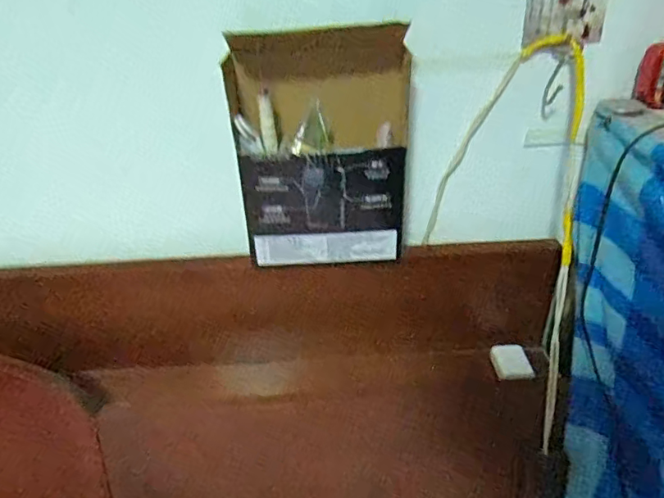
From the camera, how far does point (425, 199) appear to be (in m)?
0.58

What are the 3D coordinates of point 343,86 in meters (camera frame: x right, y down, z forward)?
(0.011, -0.155, 0.493)

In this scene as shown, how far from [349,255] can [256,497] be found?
0.34 m

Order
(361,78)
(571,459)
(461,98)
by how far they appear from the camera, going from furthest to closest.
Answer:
(571,459) > (461,98) > (361,78)

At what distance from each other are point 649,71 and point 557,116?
9.3 cm

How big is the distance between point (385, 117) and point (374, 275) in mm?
188

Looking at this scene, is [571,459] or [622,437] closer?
[622,437]

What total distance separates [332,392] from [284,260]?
0.20 metres

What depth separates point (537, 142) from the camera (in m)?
0.56

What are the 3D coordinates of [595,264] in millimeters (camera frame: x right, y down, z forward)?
(272, 16, 534)

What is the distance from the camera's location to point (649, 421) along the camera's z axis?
46.0 centimetres

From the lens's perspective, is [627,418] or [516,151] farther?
[516,151]

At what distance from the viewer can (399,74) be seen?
476 mm

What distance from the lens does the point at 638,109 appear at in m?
0.50

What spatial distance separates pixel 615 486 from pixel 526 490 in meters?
0.11

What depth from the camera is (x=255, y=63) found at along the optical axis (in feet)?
1.54

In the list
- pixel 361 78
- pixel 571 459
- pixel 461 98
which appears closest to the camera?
pixel 361 78

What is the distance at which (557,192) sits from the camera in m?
0.58

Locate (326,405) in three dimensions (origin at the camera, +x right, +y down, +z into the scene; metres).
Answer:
(-0.007, 0.194, 0.642)

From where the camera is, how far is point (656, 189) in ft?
1.40

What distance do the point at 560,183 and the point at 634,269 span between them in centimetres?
14.6

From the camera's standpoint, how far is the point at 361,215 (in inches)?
20.86
